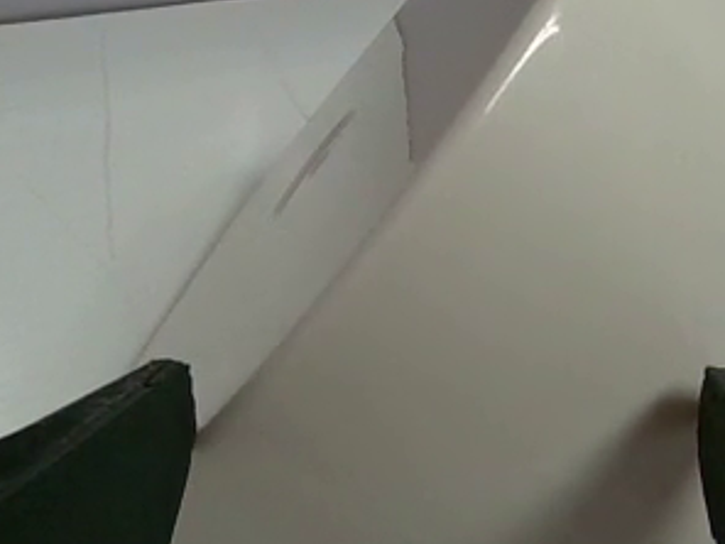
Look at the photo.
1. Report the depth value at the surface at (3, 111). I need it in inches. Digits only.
14.3
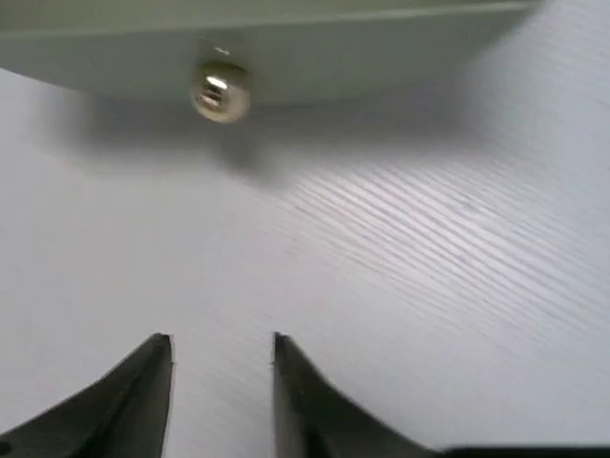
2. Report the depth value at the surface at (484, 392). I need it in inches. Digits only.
9.5
